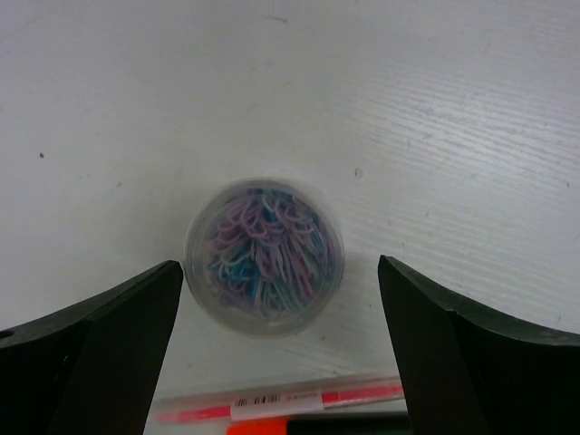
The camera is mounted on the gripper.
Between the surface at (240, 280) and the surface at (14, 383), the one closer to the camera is the surface at (14, 383).
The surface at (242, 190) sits 5.1 inches from the camera.
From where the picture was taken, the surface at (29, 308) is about 7.8 inches away.
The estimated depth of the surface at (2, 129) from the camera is 7.4 inches.
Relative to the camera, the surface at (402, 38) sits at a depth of 6.4 inches.
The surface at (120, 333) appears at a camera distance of 3.8 inches.
